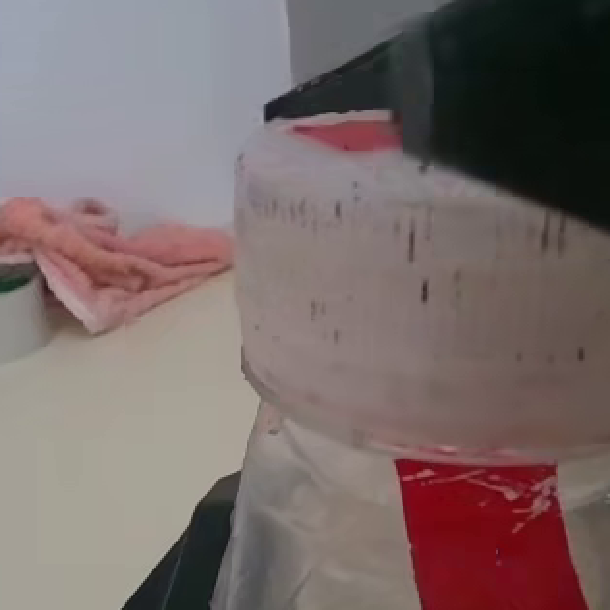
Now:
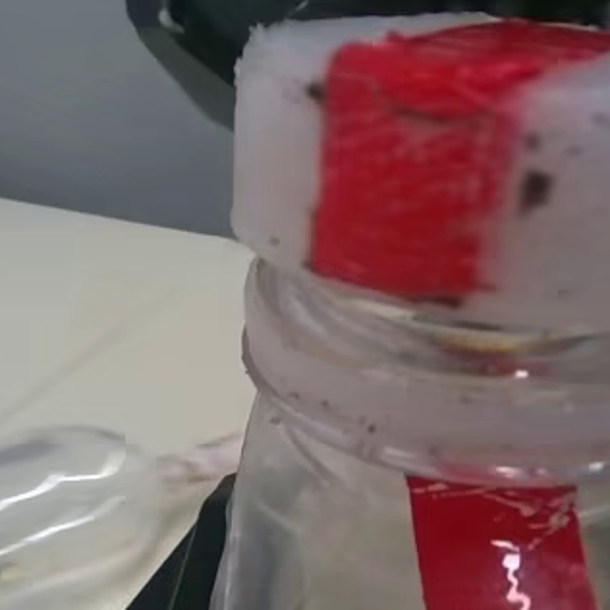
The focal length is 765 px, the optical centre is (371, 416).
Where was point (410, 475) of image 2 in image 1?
moved
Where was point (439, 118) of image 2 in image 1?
moved
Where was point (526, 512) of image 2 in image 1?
moved
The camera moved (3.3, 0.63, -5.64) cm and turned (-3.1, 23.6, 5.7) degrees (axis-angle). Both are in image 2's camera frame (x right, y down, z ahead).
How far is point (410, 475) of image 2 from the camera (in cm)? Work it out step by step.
In image 1: it moved, so can't triangulate
Estimated depth ≈ 6.1 cm
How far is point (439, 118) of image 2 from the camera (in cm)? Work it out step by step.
In image 1: it moved, so can't triangulate
Estimated depth ≈ 6.3 cm
